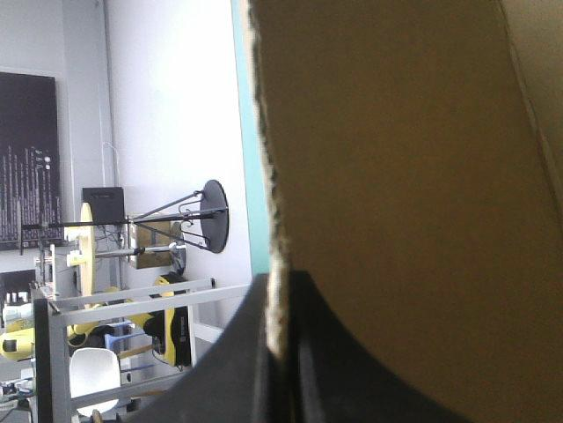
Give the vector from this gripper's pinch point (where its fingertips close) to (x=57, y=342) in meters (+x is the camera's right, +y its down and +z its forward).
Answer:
(-0.885, 0.581, 1.645)

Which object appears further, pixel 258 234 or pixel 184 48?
pixel 184 48

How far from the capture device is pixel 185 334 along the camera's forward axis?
339.2 cm

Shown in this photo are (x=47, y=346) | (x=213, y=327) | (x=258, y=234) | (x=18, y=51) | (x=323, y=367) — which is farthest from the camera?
(x=18, y=51)

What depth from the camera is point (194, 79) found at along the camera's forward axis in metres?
3.473

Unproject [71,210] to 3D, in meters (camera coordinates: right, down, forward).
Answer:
(-2.451, 0.242, 5.213)

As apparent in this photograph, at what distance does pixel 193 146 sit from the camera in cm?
352.4

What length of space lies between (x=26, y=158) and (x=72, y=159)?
1.554 feet

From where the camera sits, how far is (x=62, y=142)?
5.285m

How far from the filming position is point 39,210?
16.488 ft

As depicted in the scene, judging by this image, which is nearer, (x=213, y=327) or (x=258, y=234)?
(x=258, y=234)

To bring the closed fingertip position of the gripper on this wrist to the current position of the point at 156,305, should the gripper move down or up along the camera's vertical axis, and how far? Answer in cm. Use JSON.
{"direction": "down", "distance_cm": 51.2}

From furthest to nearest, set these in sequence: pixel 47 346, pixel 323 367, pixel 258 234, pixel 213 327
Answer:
pixel 213 327
pixel 47 346
pixel 258 234
pixel 323 367

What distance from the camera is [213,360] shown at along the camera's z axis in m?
0.076

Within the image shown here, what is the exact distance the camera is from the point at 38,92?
5.210m

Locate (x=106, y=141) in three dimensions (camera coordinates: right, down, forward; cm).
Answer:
(-215.1, -61.0, 550.6)

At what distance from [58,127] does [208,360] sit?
5873 millimetres

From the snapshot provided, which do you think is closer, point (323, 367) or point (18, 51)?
point (323, 367)

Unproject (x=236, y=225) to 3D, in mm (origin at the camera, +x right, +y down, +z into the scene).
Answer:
(-281, 238, 2928)

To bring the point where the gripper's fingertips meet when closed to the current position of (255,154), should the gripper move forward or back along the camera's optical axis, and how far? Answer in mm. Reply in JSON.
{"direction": "forward", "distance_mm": 500}

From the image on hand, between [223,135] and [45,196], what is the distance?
308.4 centimetres

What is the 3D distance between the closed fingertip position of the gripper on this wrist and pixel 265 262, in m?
0.498

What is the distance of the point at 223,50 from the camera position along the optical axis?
302.2cm

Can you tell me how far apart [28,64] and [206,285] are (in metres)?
3.835

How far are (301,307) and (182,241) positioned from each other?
3544 millimetres

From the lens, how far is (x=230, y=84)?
2960 mm

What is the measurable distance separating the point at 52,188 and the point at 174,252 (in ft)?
7.472
